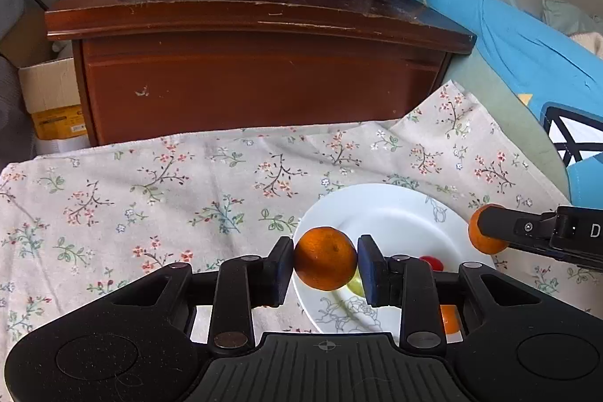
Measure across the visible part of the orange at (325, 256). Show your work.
True size ~ 3.0 cm
Edges: (325, 226), (325, 290)
Size in pixels = 290 - 226 = 64 px
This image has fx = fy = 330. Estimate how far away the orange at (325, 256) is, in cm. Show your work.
Depth = focal length * true size / size in pixels = 330 * 3.0 / 64 = 15.5 cm
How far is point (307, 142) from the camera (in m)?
0.402
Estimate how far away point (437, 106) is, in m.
0.407
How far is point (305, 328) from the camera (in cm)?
23.2
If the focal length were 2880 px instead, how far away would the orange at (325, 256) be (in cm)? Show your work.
Depth = focal length * true size / size in pixels = 2880 * 3.0 / 64 = 135.0 cm
